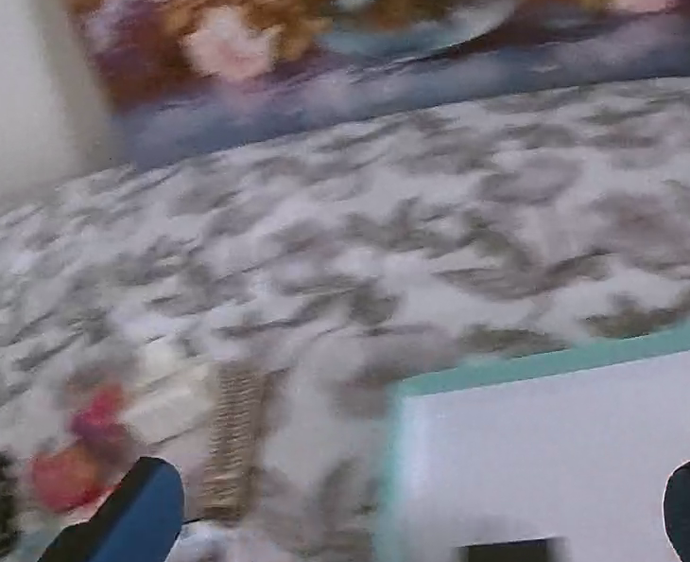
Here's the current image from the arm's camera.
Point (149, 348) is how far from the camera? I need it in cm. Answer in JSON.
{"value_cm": 32.8}
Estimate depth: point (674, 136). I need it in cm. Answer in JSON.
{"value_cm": 35.1}
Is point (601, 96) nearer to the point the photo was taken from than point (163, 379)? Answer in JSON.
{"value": false}
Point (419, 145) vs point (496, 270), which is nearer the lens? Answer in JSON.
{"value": "point (496, 270)"}
